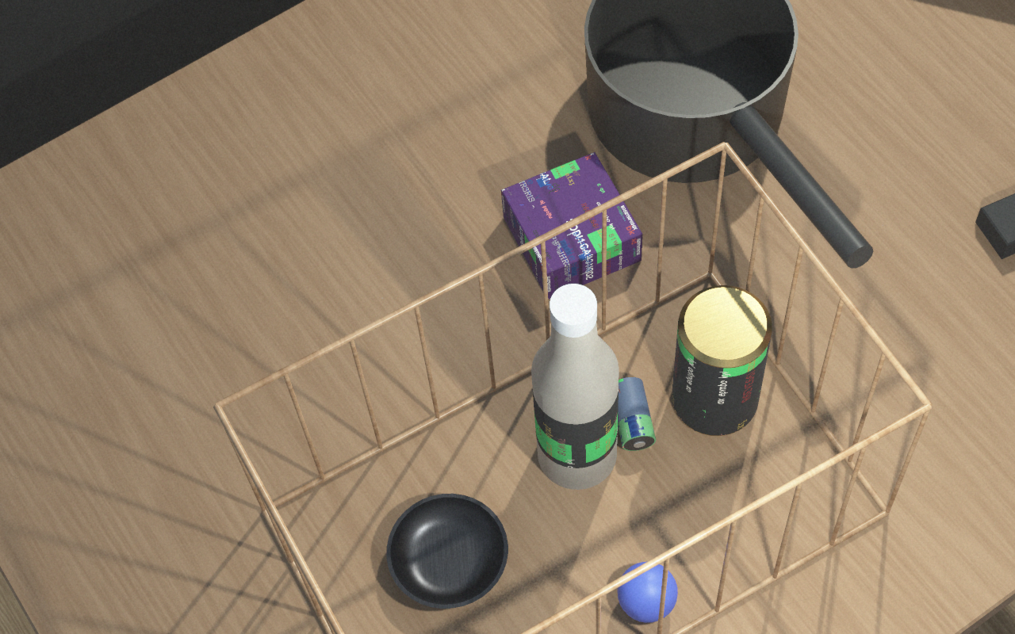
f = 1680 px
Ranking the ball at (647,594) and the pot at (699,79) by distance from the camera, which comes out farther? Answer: the pot
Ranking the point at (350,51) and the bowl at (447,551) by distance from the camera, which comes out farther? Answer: the point at (350,51)
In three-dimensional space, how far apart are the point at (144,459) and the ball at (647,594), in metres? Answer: about 0.40 meters
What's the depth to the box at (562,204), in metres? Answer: about 1.33 meters
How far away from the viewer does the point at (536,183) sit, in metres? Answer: about 1.34 meters
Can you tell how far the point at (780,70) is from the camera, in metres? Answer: about 1.40 meters
